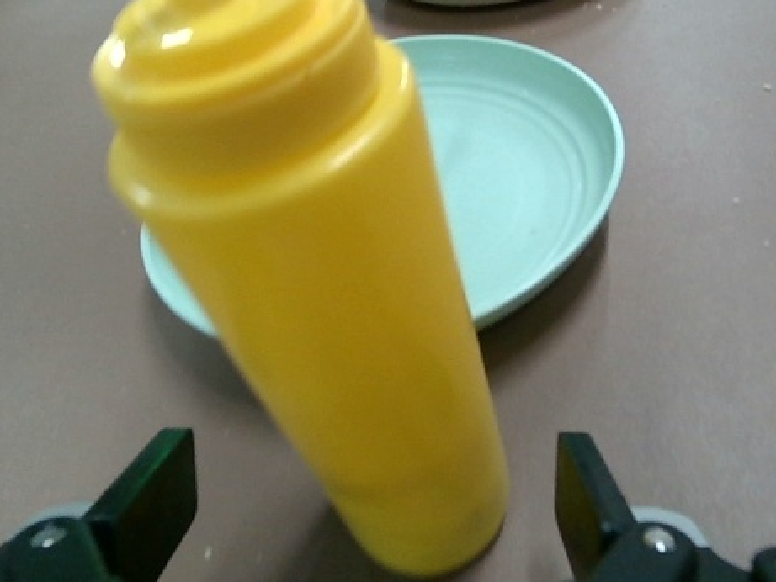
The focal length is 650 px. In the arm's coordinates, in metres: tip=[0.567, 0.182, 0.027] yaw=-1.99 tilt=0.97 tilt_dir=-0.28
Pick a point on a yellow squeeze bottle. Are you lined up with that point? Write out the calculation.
Yellow squeeze bottle: pixel (305, 243)
Spot straight below the gripper: (382, 448)
Error right in the picture ≈ 0.013 m (measured in the arm's xy plane; from this camera angle, the point appears left of the landing spot)
Error up in the picture ≈ -0.020 m (measured in the arm's xy plane; from this camera angle, the point appears above the landing spot)
Picture right, in the arm's axes = (cos(yaw), sin(yaw)) = (cos(-1.99), sin(-1.99)) = (-0.407, -0.913)
Picture up, in the arm's axes = (-sin(yaw), cos(yaw)) = (0.913, -0.407)
Move = error right × picture right + error up × picture up = 0.013 × (-0.407, -0.913) + (-0.020) × (0.913, -0.407) = (-0.024, -0.004) m
Target = tip + move = (0.567, 0.182) + (-0.024, -0.004) = (0.543, 0.178) m
Length of the move = √((-0.024)² + (-0.004)²) = 0.024 m
Lined up (within 0.02 m)? 0.024 ≥ 0.02, so no
